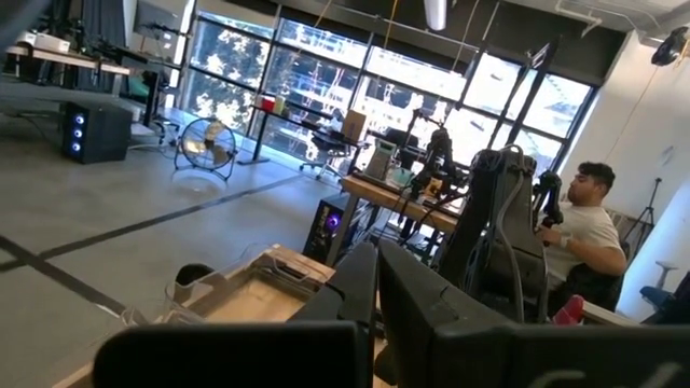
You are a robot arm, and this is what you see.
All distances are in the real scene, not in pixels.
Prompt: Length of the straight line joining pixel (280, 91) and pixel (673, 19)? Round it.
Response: 14ft

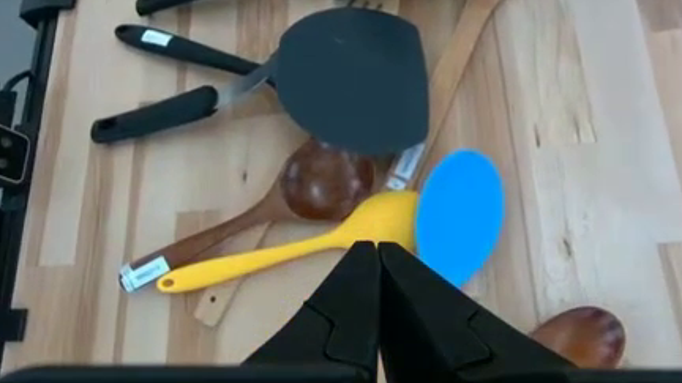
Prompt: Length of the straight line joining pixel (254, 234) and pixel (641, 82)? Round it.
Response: 1ft

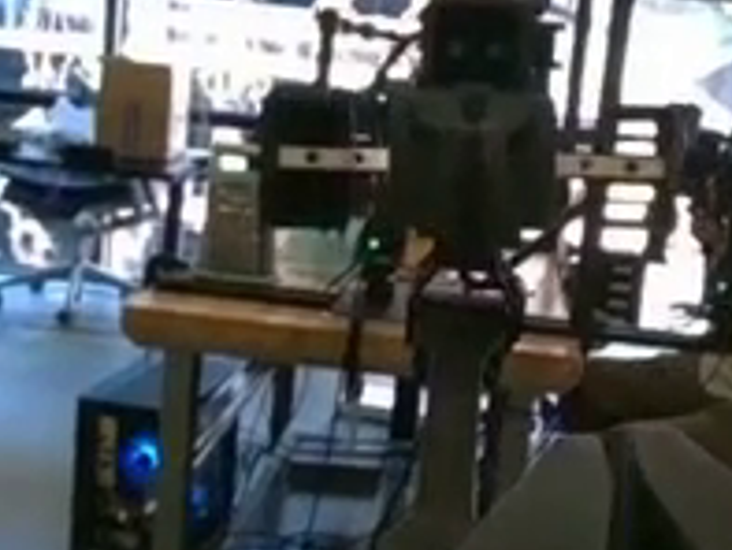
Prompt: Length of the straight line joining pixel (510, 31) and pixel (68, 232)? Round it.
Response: 14ft

